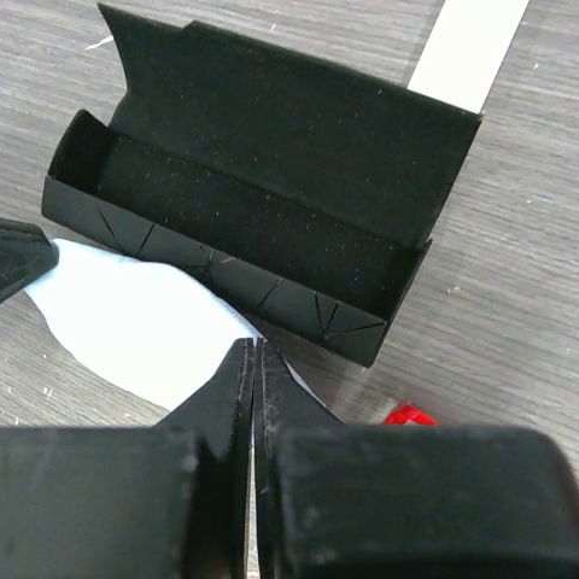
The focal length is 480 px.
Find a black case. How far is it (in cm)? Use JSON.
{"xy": [261, 168], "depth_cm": 20.6}
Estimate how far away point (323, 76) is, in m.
0.162
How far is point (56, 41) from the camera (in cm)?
25.7
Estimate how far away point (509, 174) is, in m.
0.192
